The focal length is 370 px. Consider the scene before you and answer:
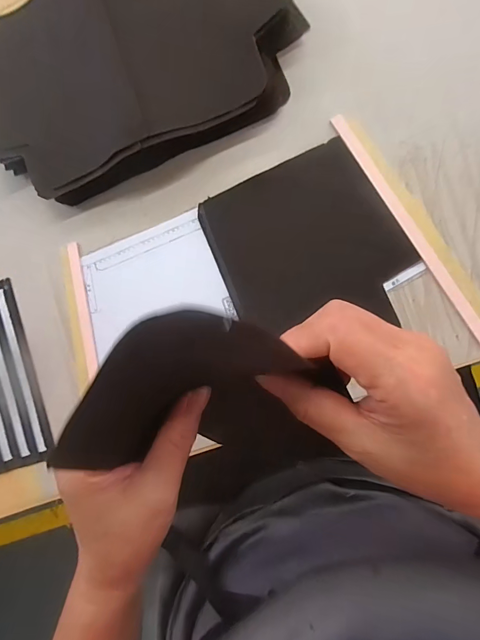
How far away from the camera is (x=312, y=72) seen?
311 millimetres

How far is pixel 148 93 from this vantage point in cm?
28.7

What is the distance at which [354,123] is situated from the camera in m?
0.306

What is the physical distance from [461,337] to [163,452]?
0.239 m

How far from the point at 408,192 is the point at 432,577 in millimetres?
268

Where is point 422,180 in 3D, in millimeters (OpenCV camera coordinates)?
(147, -113, 302)

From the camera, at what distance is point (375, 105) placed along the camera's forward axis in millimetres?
303

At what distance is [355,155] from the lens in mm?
305

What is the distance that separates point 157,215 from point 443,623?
337 mm

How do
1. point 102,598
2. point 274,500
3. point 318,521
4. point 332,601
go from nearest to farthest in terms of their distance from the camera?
1. point 102,598
2. point 332,601
3. point 318,521
4. point 274,500

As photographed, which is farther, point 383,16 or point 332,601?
point 383,16

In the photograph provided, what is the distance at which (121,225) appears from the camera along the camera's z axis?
0.335m

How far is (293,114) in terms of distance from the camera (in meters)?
0.312

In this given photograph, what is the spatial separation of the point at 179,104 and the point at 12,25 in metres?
0.167

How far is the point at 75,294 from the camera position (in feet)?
1.113

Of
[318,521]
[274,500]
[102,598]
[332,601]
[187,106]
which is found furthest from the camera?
[274,500]

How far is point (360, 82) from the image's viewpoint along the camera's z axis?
305 mm

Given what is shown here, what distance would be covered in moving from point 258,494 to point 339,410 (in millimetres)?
229

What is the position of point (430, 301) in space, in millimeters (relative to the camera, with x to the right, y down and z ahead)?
(150, -15, 300)

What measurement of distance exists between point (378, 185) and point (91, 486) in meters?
0.293

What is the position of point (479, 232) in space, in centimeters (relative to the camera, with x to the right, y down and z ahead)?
(18.8, -6.9, 29.6)

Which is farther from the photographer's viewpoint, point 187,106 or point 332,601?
point 187,106

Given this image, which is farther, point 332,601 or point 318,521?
point 318,521
